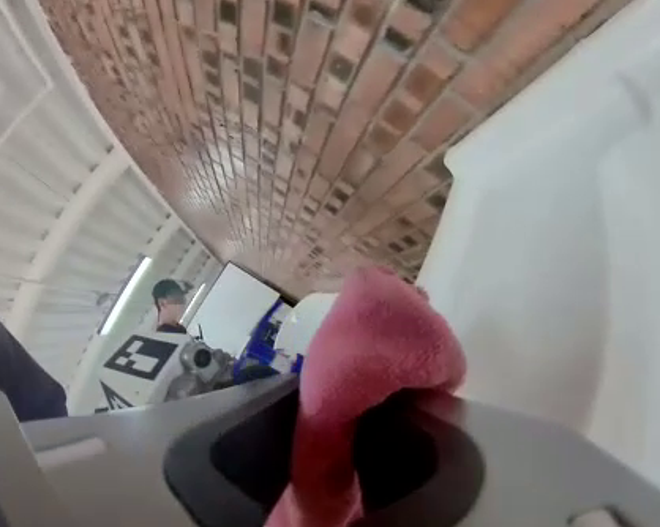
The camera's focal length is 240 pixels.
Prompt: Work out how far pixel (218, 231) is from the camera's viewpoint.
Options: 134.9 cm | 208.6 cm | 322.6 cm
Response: 208.6 cm

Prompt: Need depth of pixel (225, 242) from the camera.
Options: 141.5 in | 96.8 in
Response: 96.8 in

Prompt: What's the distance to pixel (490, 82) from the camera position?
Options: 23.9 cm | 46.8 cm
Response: 23.9 cm

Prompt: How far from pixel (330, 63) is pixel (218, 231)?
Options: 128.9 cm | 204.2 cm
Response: 204.2 cm

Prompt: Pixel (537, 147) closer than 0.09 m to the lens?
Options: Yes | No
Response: No

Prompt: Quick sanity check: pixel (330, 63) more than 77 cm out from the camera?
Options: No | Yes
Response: No

